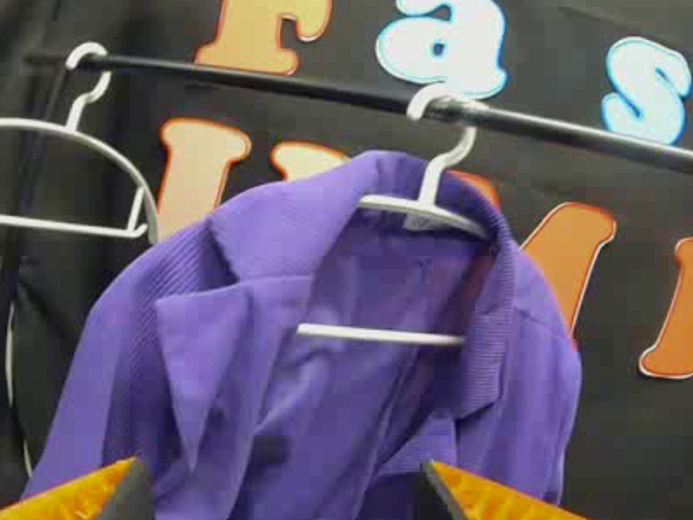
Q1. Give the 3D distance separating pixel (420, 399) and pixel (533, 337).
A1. 10 centimeters

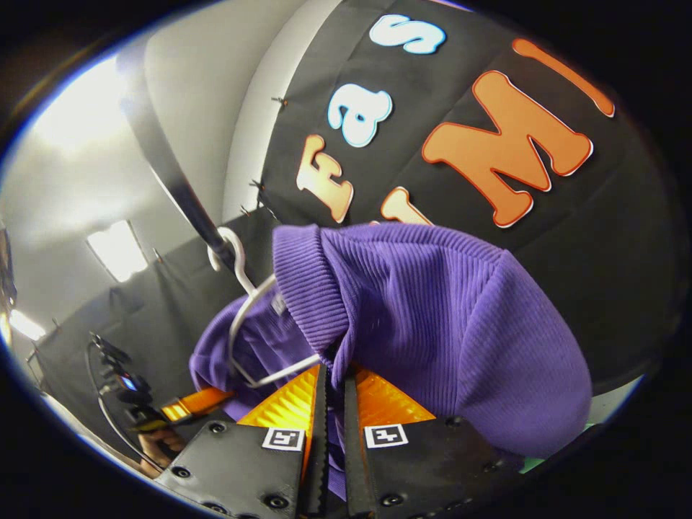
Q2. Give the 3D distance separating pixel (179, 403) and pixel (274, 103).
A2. 133 centimeters

